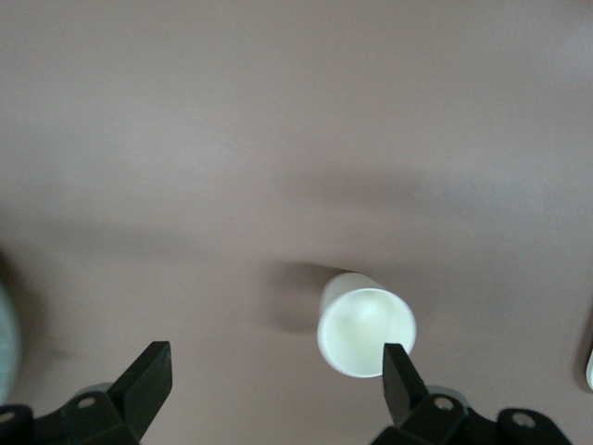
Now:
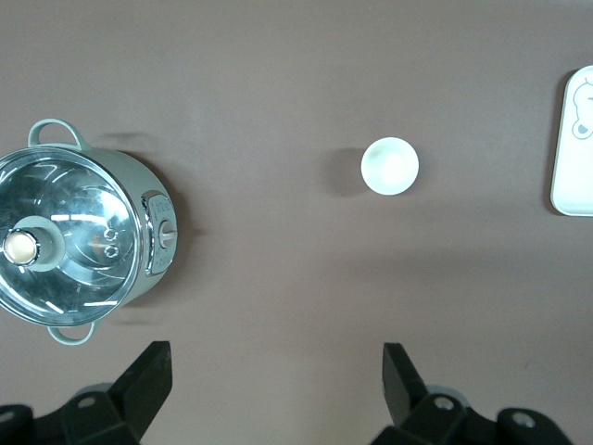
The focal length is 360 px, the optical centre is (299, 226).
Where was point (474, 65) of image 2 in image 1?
[514, 170]
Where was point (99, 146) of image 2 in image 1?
out of view
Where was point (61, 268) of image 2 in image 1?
out of view
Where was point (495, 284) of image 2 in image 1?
out of view
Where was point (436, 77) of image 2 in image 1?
[456, 178]
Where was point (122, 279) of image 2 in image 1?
out of view
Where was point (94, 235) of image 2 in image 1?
out of view
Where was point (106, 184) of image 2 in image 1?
out of view
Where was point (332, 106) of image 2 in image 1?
[291, 196]
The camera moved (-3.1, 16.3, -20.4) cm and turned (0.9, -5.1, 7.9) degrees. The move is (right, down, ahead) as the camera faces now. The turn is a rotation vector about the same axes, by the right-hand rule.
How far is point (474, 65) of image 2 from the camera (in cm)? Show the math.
Same point in image 1: (514, 170)
Lens distortion: small
With the camera's turn undone = (514, 170) rotated by (-0.9, 5.1, -7.9) degrees = (549, 140)
Disparity in x = 549 − 474 = 75 px
Pixels from centre = 549 − 299 = 250 px
Depth = (focal length × move right − pixels from centre × move ahead) / disparity = (360 × (-3.1) − 250 × (-20.4)) / 75 = (-1116 − (-5100)) / 75 = 3984 / 75 = 53.1 cm
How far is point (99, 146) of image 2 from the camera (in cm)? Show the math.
Same point in image 1: out of view, so can't triangulate
Depth ≈ 58.4 cm
